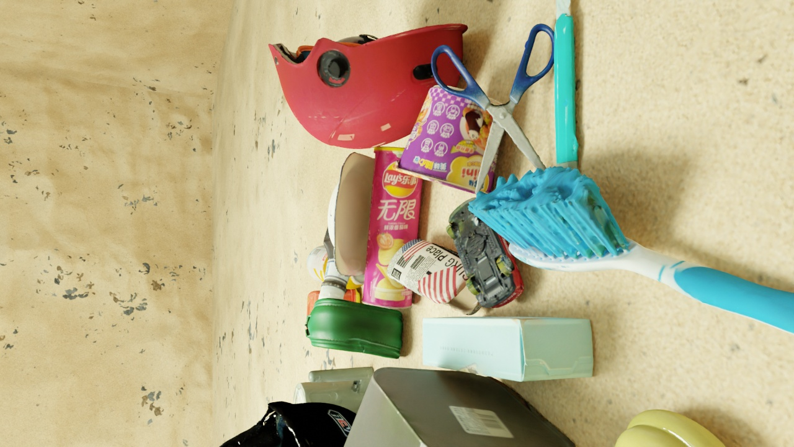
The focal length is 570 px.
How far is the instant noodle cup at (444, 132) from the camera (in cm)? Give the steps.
Edge pixels: (459, 96), (433, 181)
Real span ≈ 9.4 cm
Span in the image = √((459 - 433)² + (181 - 96)²) = 89 px
Depth = focal length · real span / span in the image = 570 · 9.4 / 89 = 60.2 cm
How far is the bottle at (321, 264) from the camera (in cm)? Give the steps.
Edge pixels: (312, 249), (358, 288)
Real span ≈ 10.1 cm
Span in the image = √((358 - 312)² + (288 - 249)²) = 60 px
Depth = focal length · real span / span in the image = 570 · 10.1 / 60 = 96.0 cm
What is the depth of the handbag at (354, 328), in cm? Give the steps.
Edge pixels: (306, 320), (402, 335)
Real span ≈ 13.7 cm
Span in the image = √((402 - 306)² + (335 - 320)²) = 97 px
Depth = focal length · real span / span in the image = 570 · 13.7 / 97 = 80.5 cm
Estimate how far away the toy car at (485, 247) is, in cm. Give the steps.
Edge pixels: (466, 200), (504, 305)
Real span ≈ 11.4 cm
Span in the image = √((504 - 466)² + (305 - 200)²) = 112 px
Depth = focal length · real span / span in the image = 570 · 11.4 / 112 = 58.0 cm
